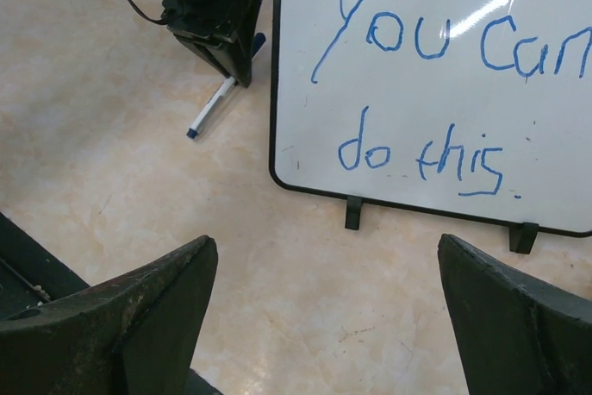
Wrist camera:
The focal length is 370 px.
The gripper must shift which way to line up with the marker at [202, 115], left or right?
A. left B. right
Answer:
A
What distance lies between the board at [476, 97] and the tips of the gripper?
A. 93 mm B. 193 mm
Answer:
B
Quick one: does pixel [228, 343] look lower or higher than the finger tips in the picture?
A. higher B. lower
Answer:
B
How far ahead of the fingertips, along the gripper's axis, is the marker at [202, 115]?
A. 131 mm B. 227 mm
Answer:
B
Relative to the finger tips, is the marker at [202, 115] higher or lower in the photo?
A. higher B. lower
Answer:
A
